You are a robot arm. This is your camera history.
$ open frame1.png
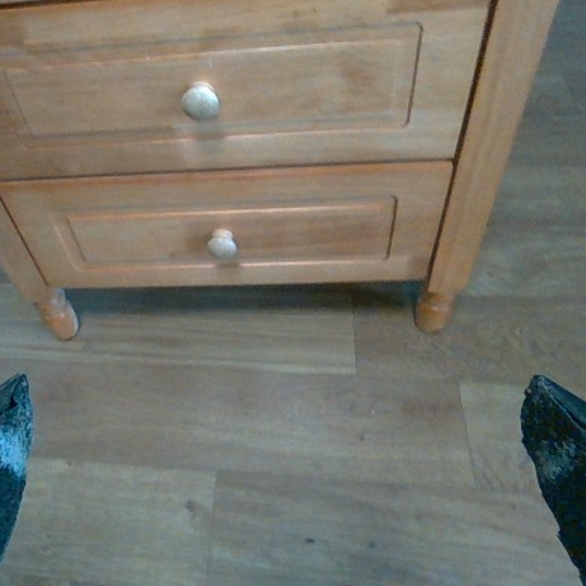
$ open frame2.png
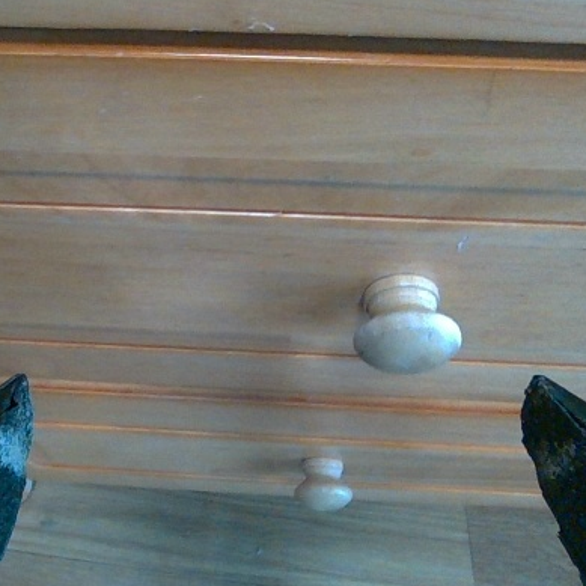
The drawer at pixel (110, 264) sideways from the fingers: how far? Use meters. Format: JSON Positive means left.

{"left_m": 0.034}

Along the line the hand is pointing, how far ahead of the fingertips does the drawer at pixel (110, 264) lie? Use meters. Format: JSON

{"result_m": 0.051}

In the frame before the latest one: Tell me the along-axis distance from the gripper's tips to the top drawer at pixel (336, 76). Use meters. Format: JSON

{"result_m": 0.335}

